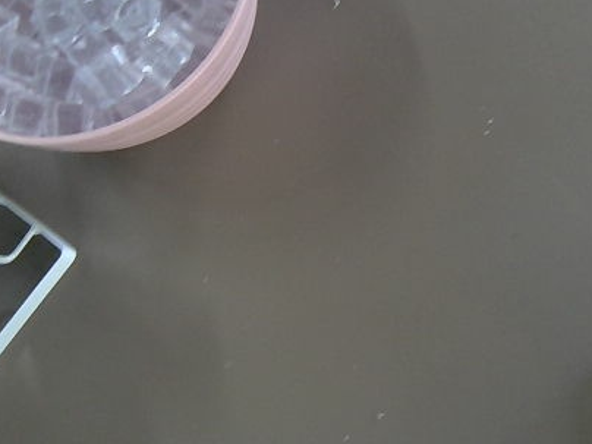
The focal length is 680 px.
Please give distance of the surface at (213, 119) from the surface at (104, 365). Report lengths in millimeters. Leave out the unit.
162
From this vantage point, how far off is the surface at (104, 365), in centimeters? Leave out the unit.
41
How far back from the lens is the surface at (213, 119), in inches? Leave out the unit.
17
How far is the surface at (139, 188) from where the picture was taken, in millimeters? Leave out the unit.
429
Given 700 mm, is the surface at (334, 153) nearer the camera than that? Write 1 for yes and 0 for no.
1
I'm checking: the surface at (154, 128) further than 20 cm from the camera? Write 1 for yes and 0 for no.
1
